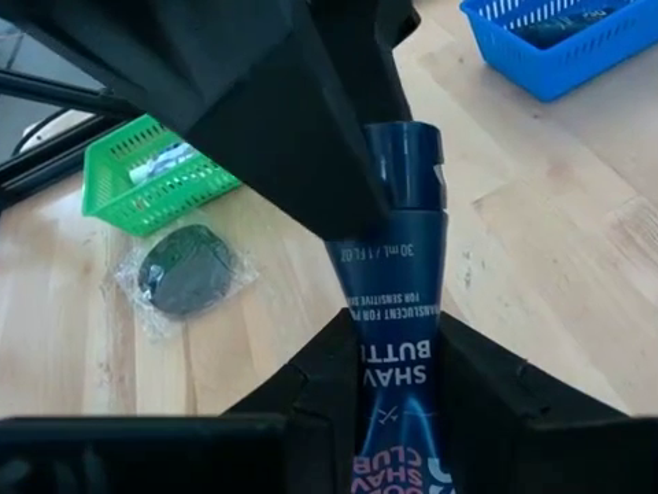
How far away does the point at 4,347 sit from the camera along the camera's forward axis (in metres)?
0.41

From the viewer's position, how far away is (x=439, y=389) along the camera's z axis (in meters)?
0.09

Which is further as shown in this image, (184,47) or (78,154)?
(78,154)

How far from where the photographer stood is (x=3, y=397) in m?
0.37

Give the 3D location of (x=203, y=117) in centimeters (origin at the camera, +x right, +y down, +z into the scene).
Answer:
(-2.1, -2.2, 7.7)

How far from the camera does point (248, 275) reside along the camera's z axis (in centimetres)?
35.8

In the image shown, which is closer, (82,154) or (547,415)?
(547,415)

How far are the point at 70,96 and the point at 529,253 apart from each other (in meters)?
0.49

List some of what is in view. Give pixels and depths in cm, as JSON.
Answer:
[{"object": "dark blue tube", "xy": [394, 330], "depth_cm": 8.5}]

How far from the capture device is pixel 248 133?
0.08m

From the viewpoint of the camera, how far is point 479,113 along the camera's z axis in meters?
0.37

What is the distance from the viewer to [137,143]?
1.547 ft

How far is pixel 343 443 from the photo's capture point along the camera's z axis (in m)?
0.07

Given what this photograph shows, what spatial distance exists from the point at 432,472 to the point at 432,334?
2.6 centimetres

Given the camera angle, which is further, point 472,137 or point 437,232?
point 472,137

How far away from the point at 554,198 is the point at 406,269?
0.26 m

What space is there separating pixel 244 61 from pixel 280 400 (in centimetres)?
5.3

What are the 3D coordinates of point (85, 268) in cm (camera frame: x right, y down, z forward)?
(-23.4, 2.1, 43.6)
